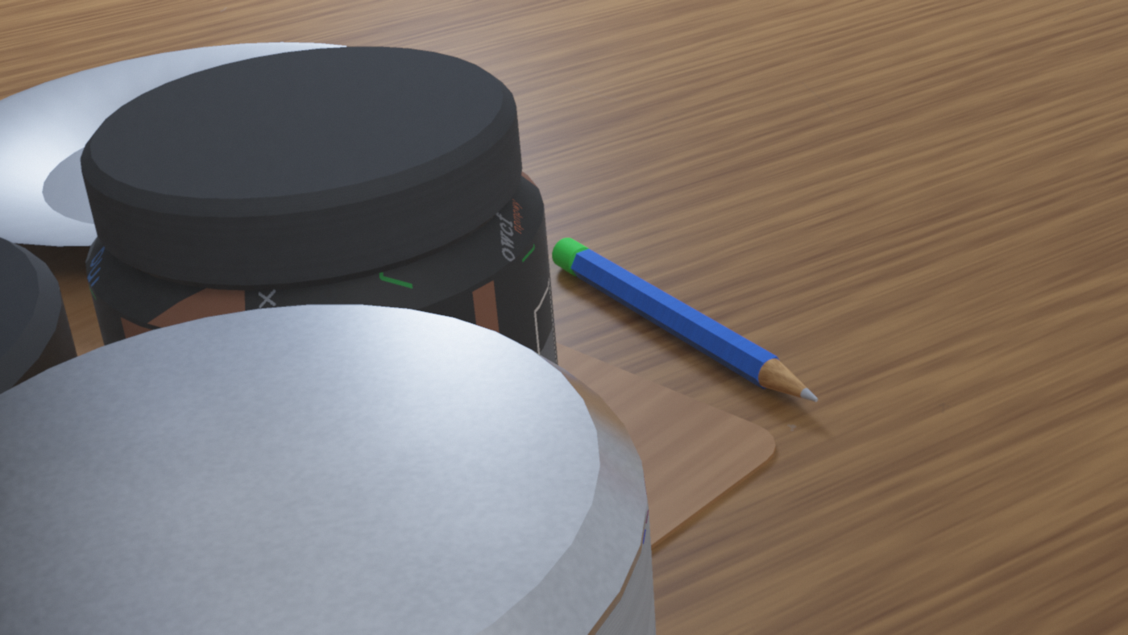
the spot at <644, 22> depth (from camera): 60 centimeters
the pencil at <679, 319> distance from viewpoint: 37 centimeters
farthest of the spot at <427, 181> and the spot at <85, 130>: The spot at <85, 130>
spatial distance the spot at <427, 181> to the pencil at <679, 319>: 16 centimeters
